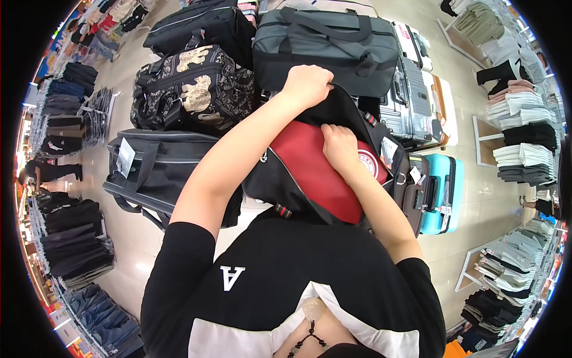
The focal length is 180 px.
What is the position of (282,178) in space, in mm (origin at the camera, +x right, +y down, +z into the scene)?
(-26, -6, 385)

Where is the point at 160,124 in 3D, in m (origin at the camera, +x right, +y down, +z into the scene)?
(-0.407, -0.171, 0.424)

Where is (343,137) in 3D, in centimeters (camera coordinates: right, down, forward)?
(9.9, -8.6, 34.8)

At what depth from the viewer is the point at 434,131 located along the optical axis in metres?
0.663

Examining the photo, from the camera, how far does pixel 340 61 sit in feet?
1.385

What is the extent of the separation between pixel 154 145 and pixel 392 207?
20.37 inches

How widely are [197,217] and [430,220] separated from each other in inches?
36.73

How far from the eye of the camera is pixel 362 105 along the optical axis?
0.665m

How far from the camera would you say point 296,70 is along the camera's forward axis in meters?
0.283

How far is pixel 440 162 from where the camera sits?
2.245 feet

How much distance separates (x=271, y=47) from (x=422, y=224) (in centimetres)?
97.8

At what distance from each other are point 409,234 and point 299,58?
0.512 metres

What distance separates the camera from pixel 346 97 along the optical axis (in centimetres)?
33.8

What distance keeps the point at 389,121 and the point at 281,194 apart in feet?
1.780

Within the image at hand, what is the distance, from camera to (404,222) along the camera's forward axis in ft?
0.984

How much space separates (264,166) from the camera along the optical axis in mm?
392

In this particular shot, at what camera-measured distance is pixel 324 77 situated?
27.9 cm
